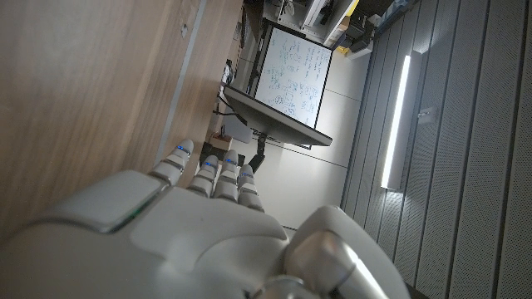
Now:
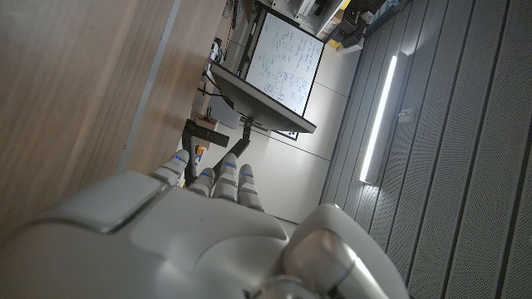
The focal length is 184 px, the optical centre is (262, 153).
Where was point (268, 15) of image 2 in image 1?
[275, 30]
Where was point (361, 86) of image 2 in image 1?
[374, 89]
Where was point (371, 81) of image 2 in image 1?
[385, 83]
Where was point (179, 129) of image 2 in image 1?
[197, 153]
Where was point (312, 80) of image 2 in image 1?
[323, 88]
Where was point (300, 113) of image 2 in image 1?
[312, 122]
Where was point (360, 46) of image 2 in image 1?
[369, 50]
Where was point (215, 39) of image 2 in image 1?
[226, 61]
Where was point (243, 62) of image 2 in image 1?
[252, 77]
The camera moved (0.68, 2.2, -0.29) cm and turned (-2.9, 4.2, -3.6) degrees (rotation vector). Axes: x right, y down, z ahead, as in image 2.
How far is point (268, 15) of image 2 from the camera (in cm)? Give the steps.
Match in image 1: (275, 30)
Lens distortion: small, but non-square pixels can throw off triangulation
Depth ≈ 209.1 cm
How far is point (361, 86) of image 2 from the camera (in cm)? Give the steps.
Match in image 1: (374, 89)
Lens distortion: small
Without the rotation = (374, 89) rotated by (2.9, -4.2, 3.6) degrees = (362, 88)
Shift in y = 88 - 86 = 2 px, too small to triangulate
Depth ≈ 237.4 cm
